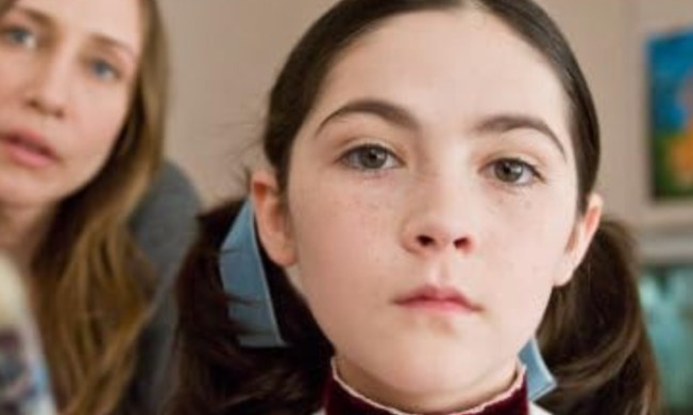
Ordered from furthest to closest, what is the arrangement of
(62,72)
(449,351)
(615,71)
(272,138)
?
(615,71)
(62,72)
(272,138)
(449,351)

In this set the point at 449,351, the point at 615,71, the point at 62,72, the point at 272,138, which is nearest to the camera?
the point at 449,351

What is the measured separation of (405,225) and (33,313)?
2.26 feet

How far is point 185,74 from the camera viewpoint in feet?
11.7

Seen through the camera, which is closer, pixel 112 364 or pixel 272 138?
pixel 272 138

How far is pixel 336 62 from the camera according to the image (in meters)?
0.76

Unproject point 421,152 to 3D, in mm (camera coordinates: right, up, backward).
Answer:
(42, 31, -681)

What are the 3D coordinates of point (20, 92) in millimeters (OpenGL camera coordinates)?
(-317, 112, -1162)

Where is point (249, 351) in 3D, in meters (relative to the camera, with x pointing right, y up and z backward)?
(-0.07, -0.11, -0.91)

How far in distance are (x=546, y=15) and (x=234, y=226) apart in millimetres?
277

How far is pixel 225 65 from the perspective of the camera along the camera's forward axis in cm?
368

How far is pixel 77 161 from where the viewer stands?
121 cm

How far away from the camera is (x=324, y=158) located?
0.73 metres

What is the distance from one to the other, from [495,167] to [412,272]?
0.29 feet

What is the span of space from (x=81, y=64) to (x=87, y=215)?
0.59 feet

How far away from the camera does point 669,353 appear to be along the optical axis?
2965 millimetres

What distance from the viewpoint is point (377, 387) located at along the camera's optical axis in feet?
2.45

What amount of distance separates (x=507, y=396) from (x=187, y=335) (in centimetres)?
29

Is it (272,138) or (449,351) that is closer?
(449,351)

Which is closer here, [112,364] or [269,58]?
[112,364]

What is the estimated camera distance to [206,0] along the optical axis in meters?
3.63

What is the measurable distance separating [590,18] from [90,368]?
239 cm

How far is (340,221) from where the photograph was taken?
0.69m
